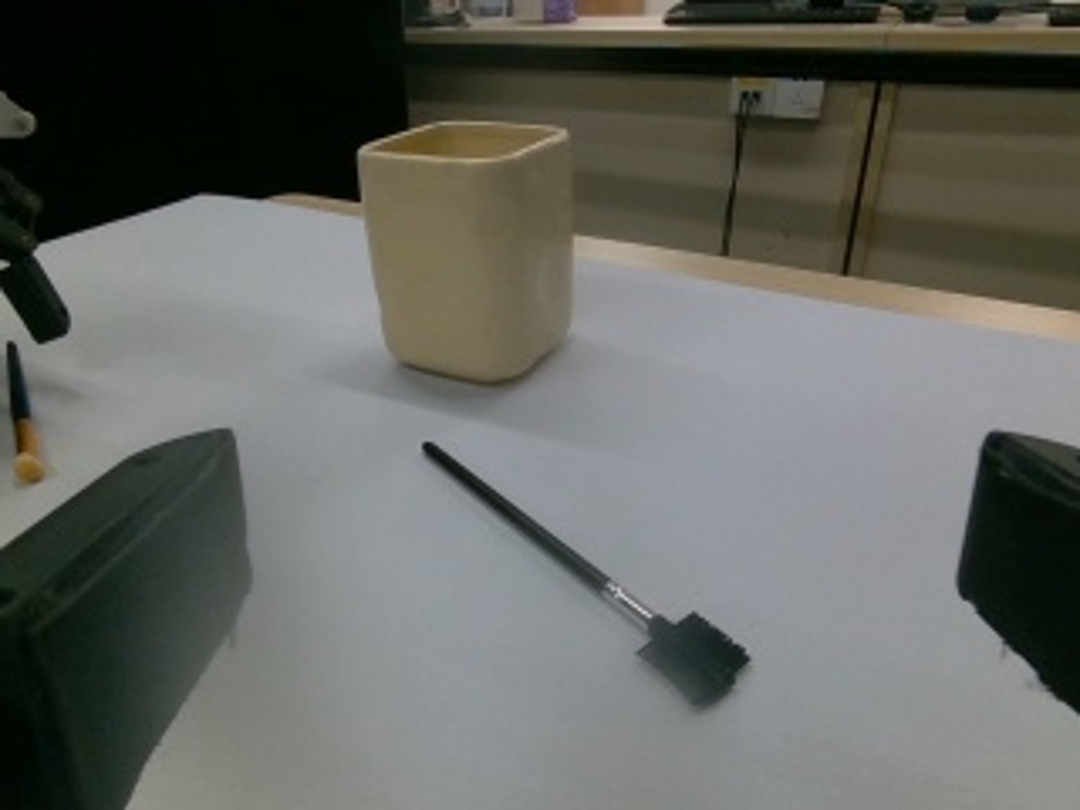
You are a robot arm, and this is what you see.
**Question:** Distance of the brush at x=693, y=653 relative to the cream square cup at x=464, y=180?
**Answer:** 20.4 centimeters

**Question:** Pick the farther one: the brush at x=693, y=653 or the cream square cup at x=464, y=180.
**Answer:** the cream square cup

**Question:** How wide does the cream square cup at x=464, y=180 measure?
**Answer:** 9.7 centimeters

